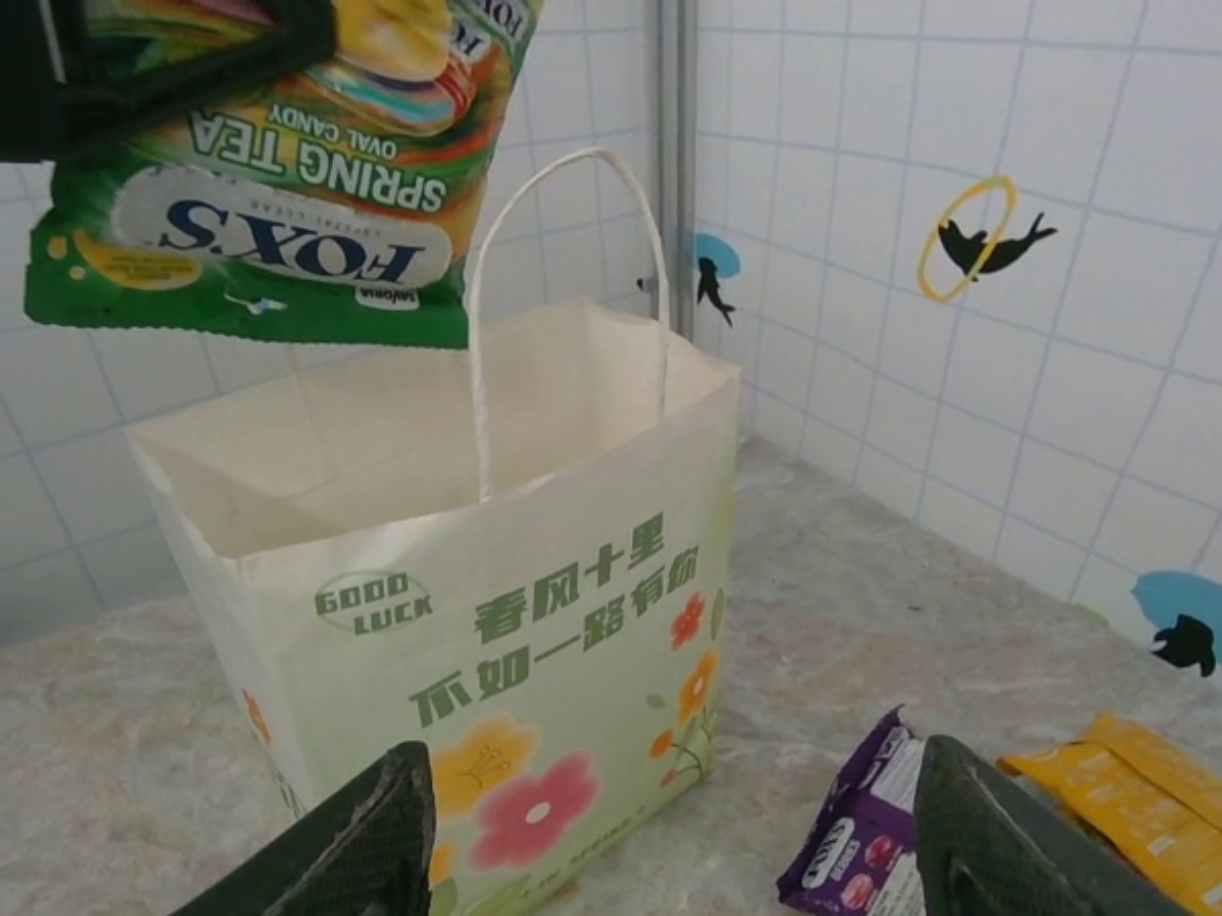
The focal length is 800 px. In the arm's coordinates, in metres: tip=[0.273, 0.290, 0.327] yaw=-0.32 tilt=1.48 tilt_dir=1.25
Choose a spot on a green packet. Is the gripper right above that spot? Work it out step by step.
Green packet: pixel (300, 213)
Where the gripper would land: below the picture
Error right in the picture ≈ -0.107 m
Error up in the picture ≈ 0.171 m
Picture right, in the arm's axes = (cos(yaw), sin(yaw)) = (cos(-0.32), sin(-0.32)) = (0.949, -0.315)
Picture up, in the arm's axes = (-sin(yaw), cos(yaw)) = (0.315, 0.949)
Move = error right · picture right + error up · picture up = -0.107 · (0.949, -0.315) + 0.171 · (0.315, 0.949) = (-0.048, 0.196) m
Goal = tip + move = (0.273, 0.290) + (-0.048, 0.196) = (0.225, 0.486) m
Distance to move = √((-0.048)² + 0.196²) = 0.202 m
Lined up (within 0.02 m)? 0.202 ≥ 0.02, so no
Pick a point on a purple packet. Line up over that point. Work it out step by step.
Purple packet: pixel (853, 878)
Where the gripper would land: below the picture
Error right in the picture ≈ 0.085 m
Error up in the picture ≈ 0.176 m
Picture right, in the arm's axes = (cos(yaw), sin(yaw)) = (cos(-0.32), sin(-0.32)) = (0.949, -0.315)
Picture up, in the arm's axes = (-sin(yaw), cos(yaw)) = (0.315, 0.949)
Move = error right · picture right + error up · picture up = 0.085 · (0.949, -0.315) + 0.176 · (0.315, 0.949) = (0.136, 0.140) m
Goal = tip + move = (0.273, 0.290) + (0.136, 0.140) = (0.409, 0.430) m
Distance to move = √(0.136² + 0.140²) = 0.195 m
Lined up already (within 0.02 m)? 0.195 ≥ 0.02, so no
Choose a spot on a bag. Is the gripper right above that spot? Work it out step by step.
Bag: pixel (486, 582)
Where the gripper would land: below the picture
Error right in the picture ≈ -0.063 m
Error up in the picture ≈ 0.146 m
Picture right, in the arm's axes = (cos(yaw), sin(yaw)) = (cos(-0.32), sin(-0.32)) = (0.949, -0.315)
Picture up, in the arm's axes = (-sin(yaw), cos(yaw)) = (0.315, 0.949)
Move = error right · picture right + error up · picture up = -0.063 · (0.949, -0.315) + 0.146 · (0.315, 0.949) = (-0.014, 0.158) m
Goal = tip + move = (0.273, 0.290) + (-0.014, 0.158) = (0.259, 0.448) m
Distance to move = √((-0.014)² + 0.158²) = 0.159 m
Lined up (within 0.02 m)? 0.159 ≥ 0.02, so no
